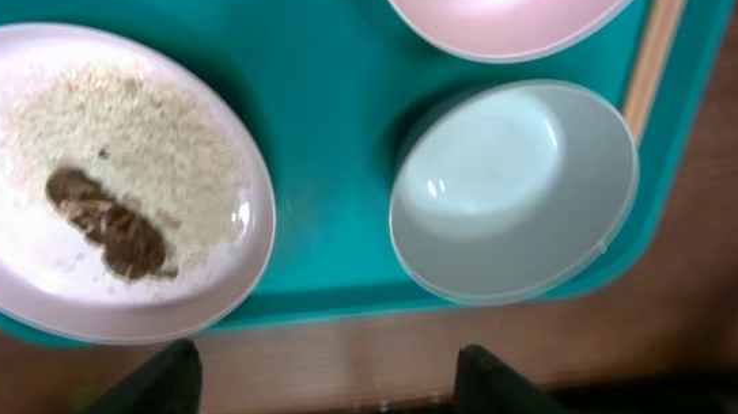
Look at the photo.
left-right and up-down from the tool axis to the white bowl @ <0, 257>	18.9 cm to the left, then 6.4 cm down.
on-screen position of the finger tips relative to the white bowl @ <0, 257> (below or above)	Below.
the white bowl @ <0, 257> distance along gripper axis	14.1 cm.
